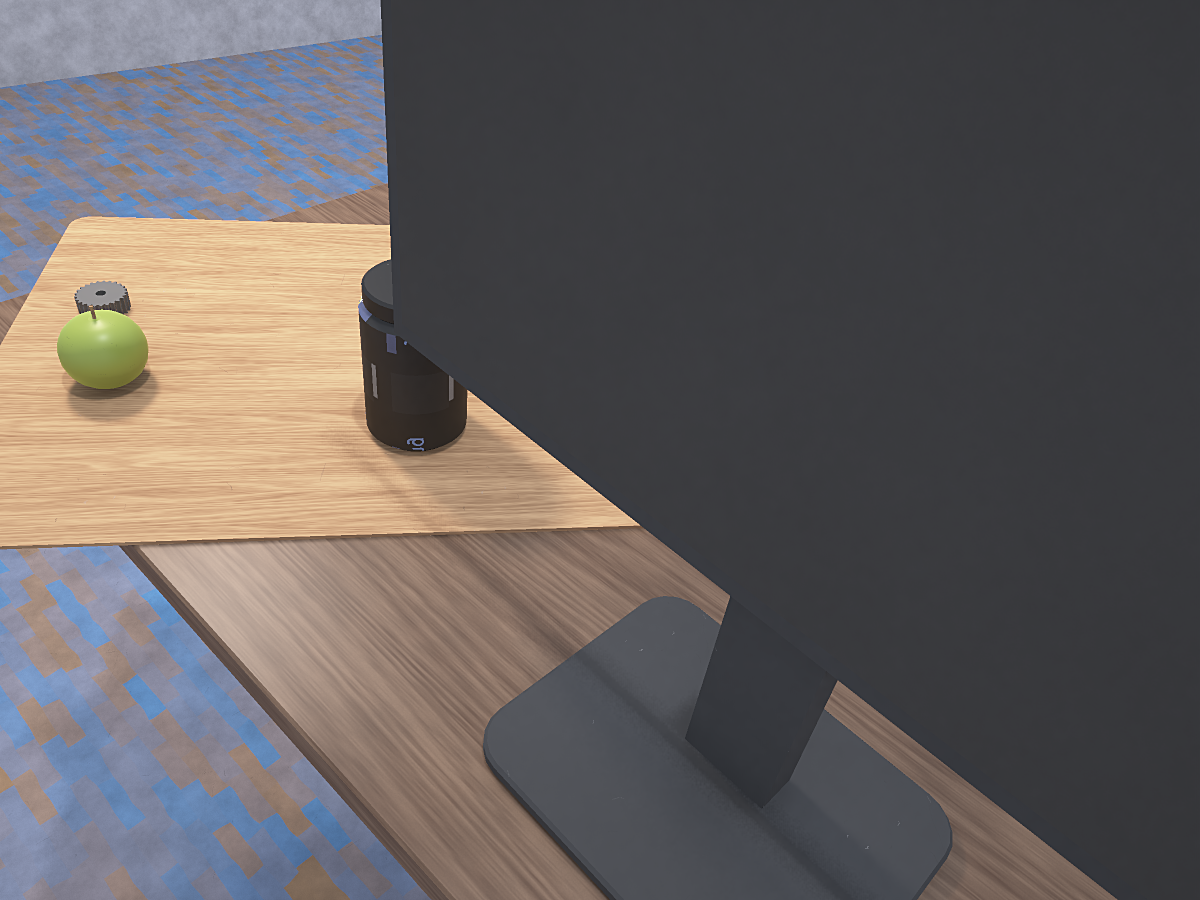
depth check: the surface at (1127, 816) vs the gear at (103, 297), which is farther
the gear at (103, 297)

Need depth of the surface at (953, 793) from the camera. Answer in cm.
around 51.6 cm

what is distance of the surface at (541, 390) to the camera
Answer in cm.
around 45.4 cm

Find the distance between the surface at (1093, 73) and the camera. Answer in cm.
around 22.7 cm

how far is it the surface at (953, 793) to the gear at (103, 297)
Answer in cm.
around 72.4 cm

